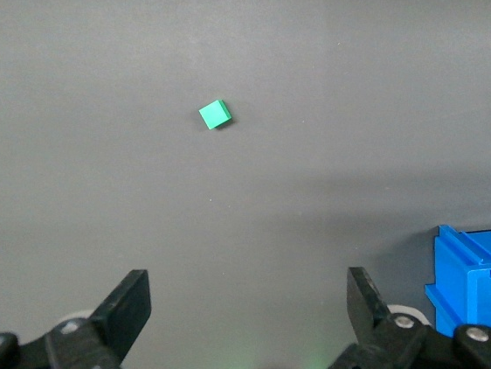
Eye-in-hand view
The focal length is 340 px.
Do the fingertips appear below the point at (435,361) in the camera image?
no
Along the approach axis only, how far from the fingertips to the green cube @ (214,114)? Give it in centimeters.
39.1 cm
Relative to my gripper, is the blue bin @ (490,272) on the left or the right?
right
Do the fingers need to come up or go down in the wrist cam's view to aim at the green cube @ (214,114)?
up
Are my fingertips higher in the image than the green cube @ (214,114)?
no
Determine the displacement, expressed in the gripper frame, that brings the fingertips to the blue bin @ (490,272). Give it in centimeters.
right by 31.5 cm, down by 11.6 cm, forward by 29.4 cm
